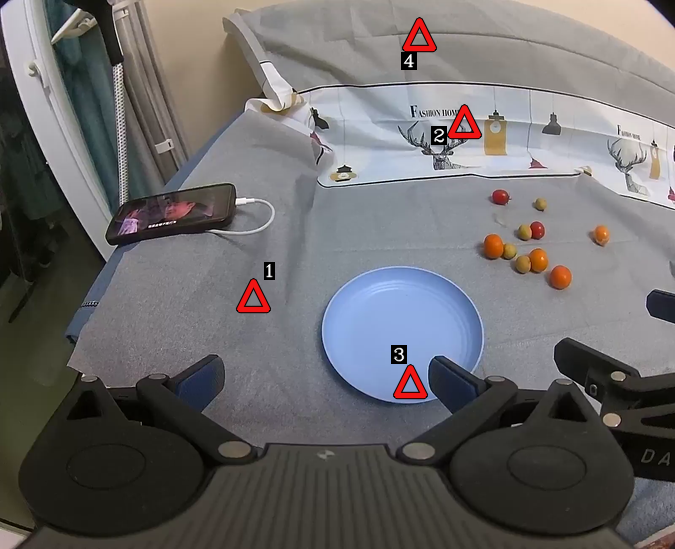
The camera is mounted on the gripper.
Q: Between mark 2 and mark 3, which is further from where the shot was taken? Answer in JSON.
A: {"value": "mark 2"}
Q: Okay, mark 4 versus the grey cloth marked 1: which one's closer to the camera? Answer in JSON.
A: {"value": "grey cloth marked 1"}
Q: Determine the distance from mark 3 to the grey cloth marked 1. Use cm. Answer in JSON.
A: {"value_cm": 20.1}
